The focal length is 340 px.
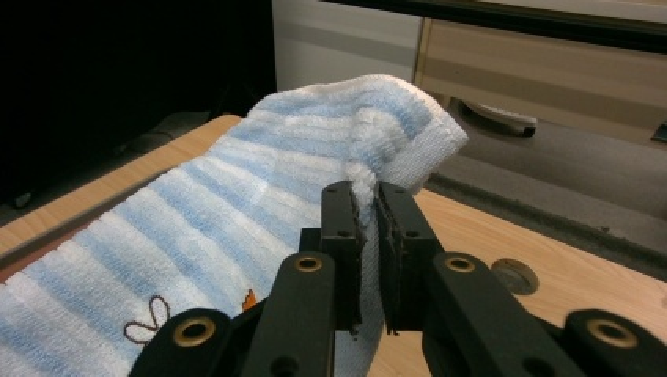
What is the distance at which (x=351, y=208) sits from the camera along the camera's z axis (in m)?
0.093

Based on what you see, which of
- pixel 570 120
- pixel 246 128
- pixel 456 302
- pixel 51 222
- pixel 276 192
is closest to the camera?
pixel 456 302

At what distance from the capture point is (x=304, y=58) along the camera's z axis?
1.523 metres

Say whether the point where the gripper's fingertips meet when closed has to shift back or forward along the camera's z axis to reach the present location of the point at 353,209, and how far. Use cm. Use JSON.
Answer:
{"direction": "back", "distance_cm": 1.9}

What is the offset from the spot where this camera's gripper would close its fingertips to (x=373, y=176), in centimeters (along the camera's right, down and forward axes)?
(0.6, -1.1, 1.1)

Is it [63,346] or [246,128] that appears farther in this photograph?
[246,128]

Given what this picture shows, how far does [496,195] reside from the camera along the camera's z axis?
135.4cm

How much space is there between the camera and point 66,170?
1292mm

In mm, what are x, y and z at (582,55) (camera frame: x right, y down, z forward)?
(773, -410, 1048)

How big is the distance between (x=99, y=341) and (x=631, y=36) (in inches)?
42.11

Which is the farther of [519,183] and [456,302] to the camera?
[519,183]

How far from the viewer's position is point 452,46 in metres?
1.233

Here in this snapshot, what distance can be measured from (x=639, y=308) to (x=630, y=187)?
4.593 ft

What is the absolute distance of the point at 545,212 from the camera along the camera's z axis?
1.284 metres

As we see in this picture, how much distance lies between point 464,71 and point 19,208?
170.9 cm

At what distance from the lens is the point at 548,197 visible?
4.426 ft

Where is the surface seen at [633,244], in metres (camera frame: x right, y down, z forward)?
(1.036, 0.194, 1.170)

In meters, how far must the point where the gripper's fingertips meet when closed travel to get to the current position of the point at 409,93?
0.060

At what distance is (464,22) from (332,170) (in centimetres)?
95.8

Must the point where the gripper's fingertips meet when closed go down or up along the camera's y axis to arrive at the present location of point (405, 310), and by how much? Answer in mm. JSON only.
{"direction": "down", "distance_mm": 22}

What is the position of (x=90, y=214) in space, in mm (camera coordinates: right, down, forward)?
(-230, 25, 323)

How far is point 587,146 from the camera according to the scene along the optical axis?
64.05 inches

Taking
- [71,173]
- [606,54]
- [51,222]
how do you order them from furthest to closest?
[71,173]
[606,54]
[51,222]

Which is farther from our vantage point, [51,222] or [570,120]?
[570,120]

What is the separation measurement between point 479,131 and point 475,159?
10.42 inches

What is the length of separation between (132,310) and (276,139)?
0.099 meters

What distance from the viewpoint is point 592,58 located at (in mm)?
1039
